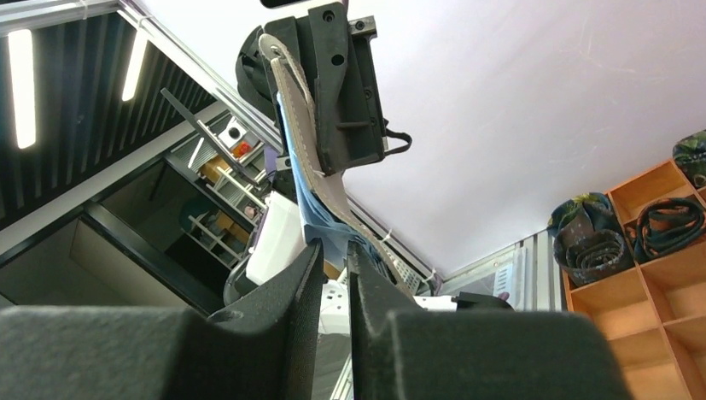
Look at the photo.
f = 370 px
Input: What is the direct line distance between the surface at (42,297) and the surface at (62,102)? Use metres.
Output: Estimated: 2.39 m.
Input: What's the range from the camera to the surface at (42,297)? Use metres.
Output: It's 3.87 m away.
Input: Say the depth of the surface at (27,217). Use metres.
Output: The camera is 3.28 m from the surface at (27,217).
Input: How far do you reckon the surface at (27,217) is from the surface at (413,70)? Use metres.
Output: approx 4.07 m
Input: How far away does the surface at (413,70) sit from the point where this was shot? Use metres.
Output: Maybe 0.61 m.
Input: Estimate the extra distance from the camera to the surface at (62,102) compared with the surface at (525,291). Use metres.
Output: Roughly 2.15 m farther from the camera.
Input: Compute the depth of the surface at (49,232) in camera coordinates. Use metres.
Output: The depth is 3.40 m.
